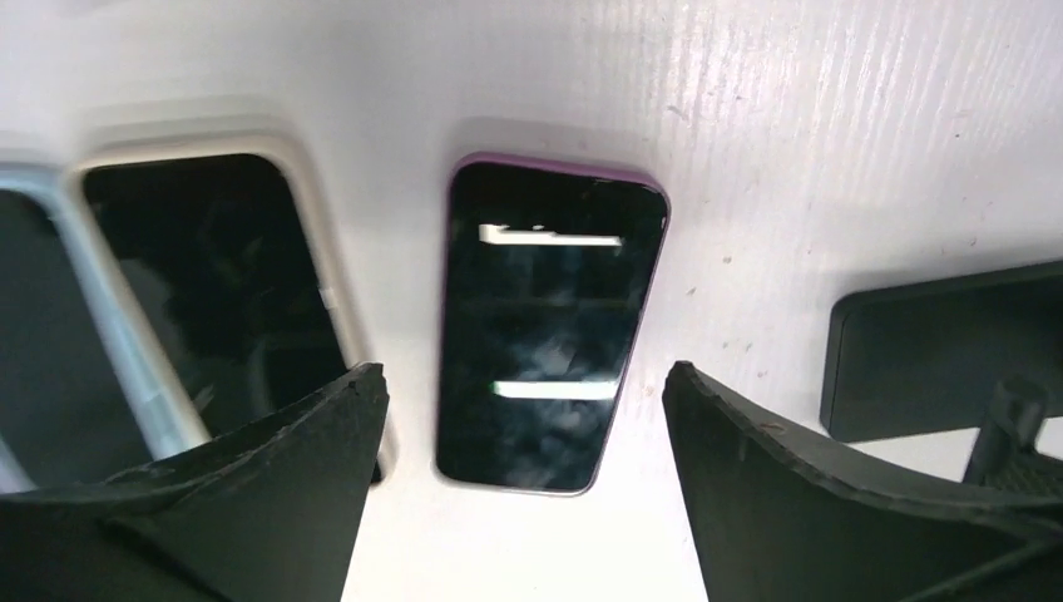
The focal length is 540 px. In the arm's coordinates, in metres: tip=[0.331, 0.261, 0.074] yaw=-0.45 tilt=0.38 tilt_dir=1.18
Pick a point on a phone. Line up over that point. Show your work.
Phone: pixel (555, 225)
Where the gripper would land: (532, 290)
Error right in the image ≈ 0.007 m
Error up in the image ≈ 0.025 m
Image right, in the arm's axes = (cos(yaw), sin(yaw)) = (cos(-0.45), sin(-0.45)) = (0.900, -0.435)
Image up, in the arm's axes = (-sin(yaw), cos(yaw)) = (0.435, 0.900)
Move = error right · image right + error up · image up = 0.007 · (0.900, -0.435) + 0.025 · (0.435, 0.900) = (0.017, 0.019) m
Target = tip + move = (0.331, 0.261) + (0.017, 0.019) = (0.348, 0.280) m
Length of the move = √(0.017² + 0.019²) = 0.025 m
Lined up before moving (within 0.02 m)? 0.025 ≥ 0.02, so no
